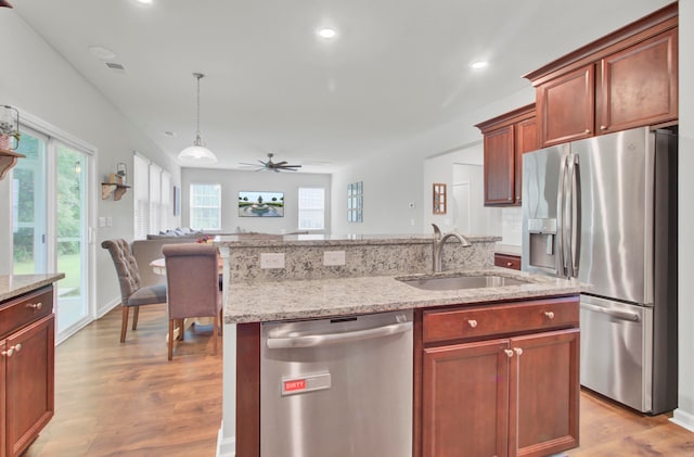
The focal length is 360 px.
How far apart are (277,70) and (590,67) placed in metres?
2.65

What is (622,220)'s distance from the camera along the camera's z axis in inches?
85.9

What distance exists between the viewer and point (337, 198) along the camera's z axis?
1081 centimetres

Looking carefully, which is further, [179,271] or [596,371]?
[179,271]

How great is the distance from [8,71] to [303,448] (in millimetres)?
3202

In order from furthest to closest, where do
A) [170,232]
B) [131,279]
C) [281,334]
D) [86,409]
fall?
[170,232] → [131,279] → [86,409] → [281,334]

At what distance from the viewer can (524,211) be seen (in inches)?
113

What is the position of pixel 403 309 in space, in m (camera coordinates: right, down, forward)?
(0.22, 0.32, 1.41)

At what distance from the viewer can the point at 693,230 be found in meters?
2.00

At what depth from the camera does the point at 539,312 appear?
5.20ft

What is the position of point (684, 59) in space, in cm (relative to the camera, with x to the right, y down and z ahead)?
(188, -94, 199)

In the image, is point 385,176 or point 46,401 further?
point 385,176

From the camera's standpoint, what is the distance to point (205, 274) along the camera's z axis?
2.99 meters

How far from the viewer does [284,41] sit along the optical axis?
2.98 meters

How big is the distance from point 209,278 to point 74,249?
191 centimetres

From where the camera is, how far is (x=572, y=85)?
258 centimetres

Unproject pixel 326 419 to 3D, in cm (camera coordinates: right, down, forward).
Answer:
(-7, 70, 131)

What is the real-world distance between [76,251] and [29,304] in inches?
103

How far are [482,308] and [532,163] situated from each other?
1783 millimetres

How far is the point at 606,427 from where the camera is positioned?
207cm

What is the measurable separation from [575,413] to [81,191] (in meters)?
4.72

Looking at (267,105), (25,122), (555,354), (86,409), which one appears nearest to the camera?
(555,354)
